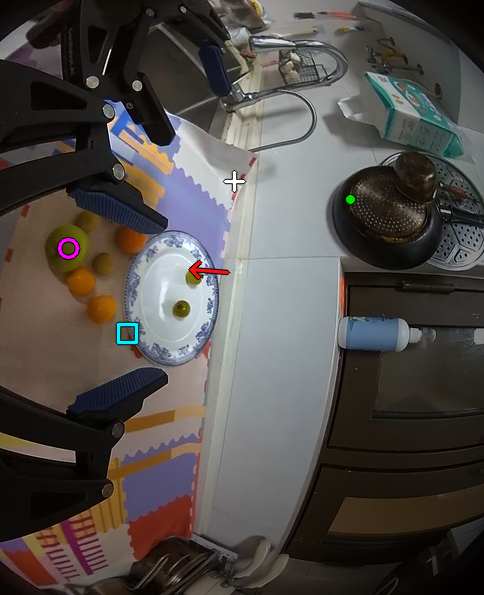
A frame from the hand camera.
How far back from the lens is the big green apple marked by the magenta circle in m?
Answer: 0.176 m
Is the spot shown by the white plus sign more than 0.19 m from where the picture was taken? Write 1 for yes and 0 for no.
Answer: 1
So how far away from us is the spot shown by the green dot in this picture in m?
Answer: 0.342 m
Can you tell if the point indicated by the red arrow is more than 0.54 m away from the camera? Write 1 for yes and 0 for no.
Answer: 0
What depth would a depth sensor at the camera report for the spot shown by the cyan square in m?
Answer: 0.293 m
